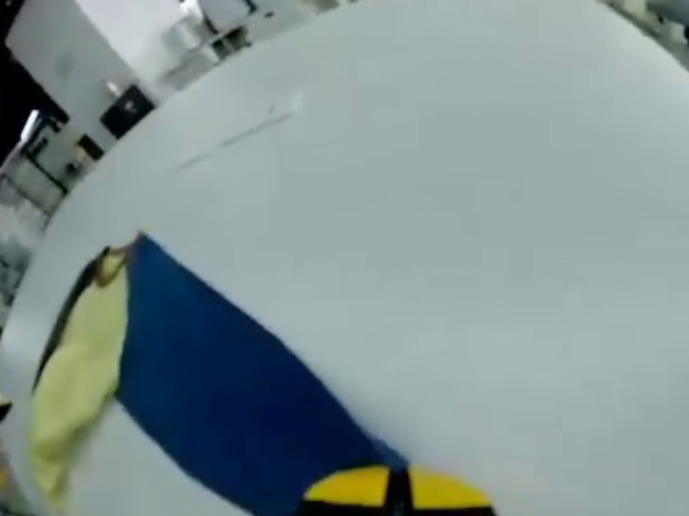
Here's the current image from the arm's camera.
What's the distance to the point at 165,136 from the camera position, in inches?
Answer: 26.9 inches
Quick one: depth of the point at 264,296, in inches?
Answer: 9.4 inches
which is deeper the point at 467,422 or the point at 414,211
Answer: the point at 414,211
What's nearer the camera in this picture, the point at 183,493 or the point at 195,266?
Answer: the point at 183,493
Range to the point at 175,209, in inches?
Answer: 16.0 inches
